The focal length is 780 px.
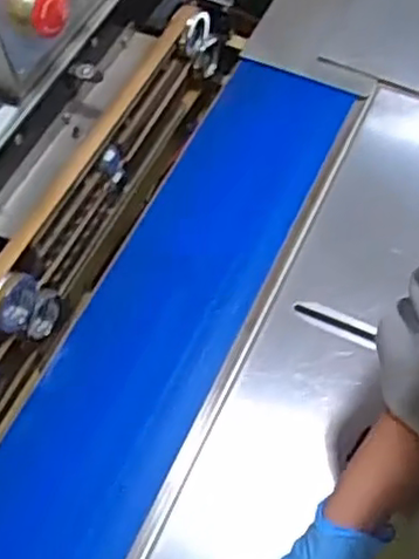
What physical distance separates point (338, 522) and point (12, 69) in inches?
17.07

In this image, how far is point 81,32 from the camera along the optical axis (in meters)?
0.684

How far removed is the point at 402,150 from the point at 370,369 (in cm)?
29.8

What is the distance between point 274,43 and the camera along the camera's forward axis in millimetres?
839

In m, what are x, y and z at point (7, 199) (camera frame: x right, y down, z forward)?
(-0.167, -0.067, 0.668)

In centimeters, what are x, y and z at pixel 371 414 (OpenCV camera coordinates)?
(12.7, 10.4, 60.6)

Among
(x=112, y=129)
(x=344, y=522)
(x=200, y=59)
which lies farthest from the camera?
(x=200, y=59)

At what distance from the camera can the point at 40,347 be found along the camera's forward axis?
0.705 meters

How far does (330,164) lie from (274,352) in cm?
21.7

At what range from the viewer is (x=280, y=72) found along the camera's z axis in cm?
83.2

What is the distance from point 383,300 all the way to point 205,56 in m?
0.321

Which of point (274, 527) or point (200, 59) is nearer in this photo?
point (274, 527)

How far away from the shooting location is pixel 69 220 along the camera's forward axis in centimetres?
68.9

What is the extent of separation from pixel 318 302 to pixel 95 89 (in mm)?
276

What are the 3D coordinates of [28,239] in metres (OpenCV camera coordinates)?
(-0.145, -0.033, 0.648)

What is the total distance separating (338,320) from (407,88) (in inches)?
11.28

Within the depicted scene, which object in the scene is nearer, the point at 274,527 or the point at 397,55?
the point at 274,527

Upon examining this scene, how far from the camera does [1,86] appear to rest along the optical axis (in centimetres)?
67.6

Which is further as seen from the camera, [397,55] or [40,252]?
[397,55]

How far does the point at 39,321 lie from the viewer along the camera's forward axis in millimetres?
695

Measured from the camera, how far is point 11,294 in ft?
2.093

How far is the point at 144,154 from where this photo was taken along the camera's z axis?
77.4 centimetres

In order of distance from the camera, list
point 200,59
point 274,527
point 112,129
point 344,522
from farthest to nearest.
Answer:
1. point 200,59
2. point 112,129
3. point 274,527
4. point 344,522
